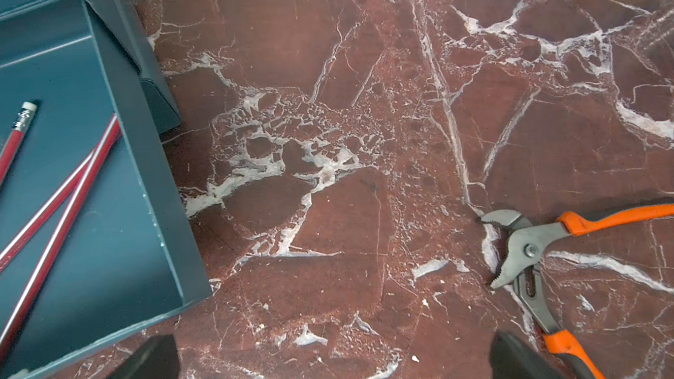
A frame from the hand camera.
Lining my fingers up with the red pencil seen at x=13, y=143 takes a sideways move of 20.7 cm to the left.
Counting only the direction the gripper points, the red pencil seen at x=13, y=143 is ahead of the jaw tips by 13.2 cm.
